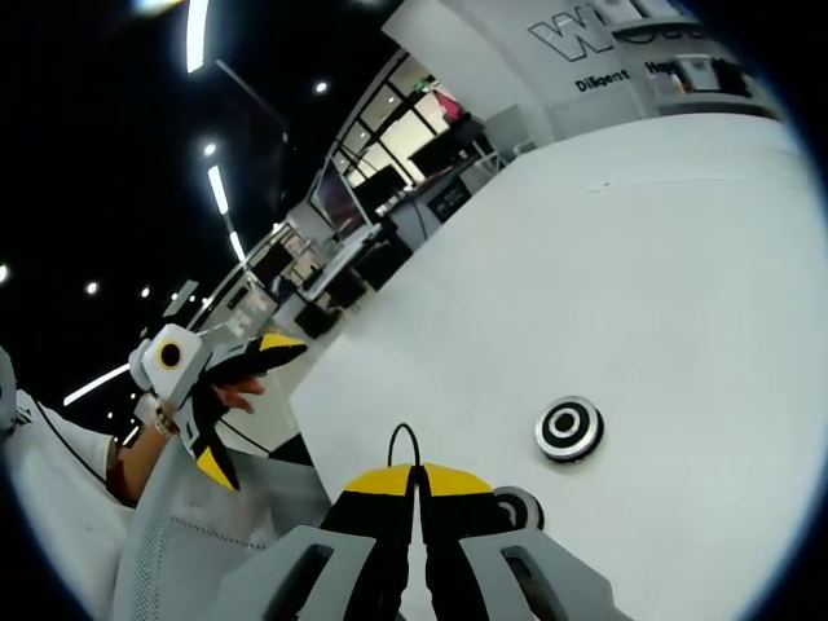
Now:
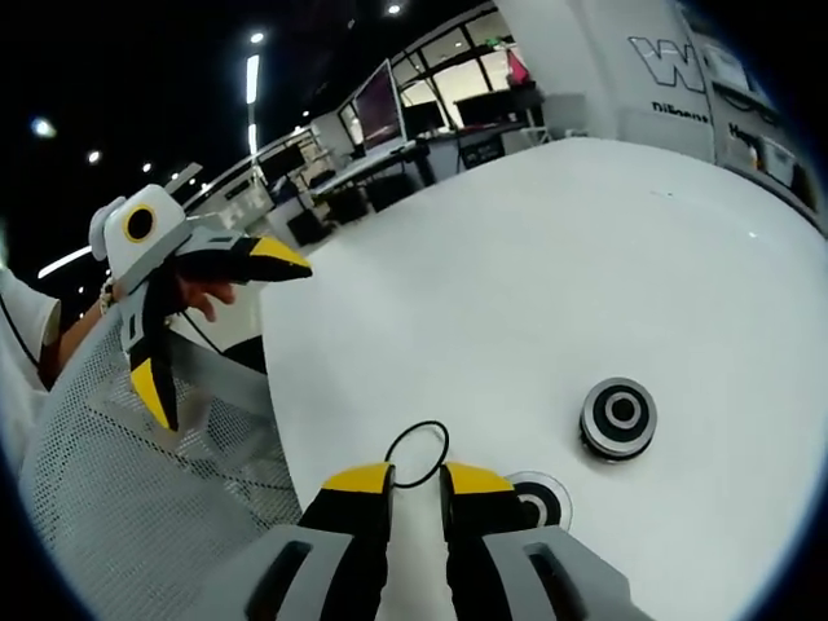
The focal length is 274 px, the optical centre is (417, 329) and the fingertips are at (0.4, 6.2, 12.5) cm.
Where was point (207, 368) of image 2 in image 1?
[263, 470]
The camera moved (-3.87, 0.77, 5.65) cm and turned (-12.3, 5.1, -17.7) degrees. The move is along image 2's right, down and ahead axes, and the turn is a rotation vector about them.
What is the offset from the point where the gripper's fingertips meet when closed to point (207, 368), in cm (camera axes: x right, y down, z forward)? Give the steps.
Match in image 1: (263, 470)
Lens distortion: too large to triangulate
Depth ≈ 20.9 cm
Right of the camera ≈ -20.6 cm
Down from the camera ≈ 3.7 cm
From the fingertips = (right, down, depth) - fingertips = (-20.6, 3.7, 20.9) - (0.4, 6.2, 12.5) = (-21.0, -2.5, 8.4) cm
If I closed now, would that point be between the fingertips? no
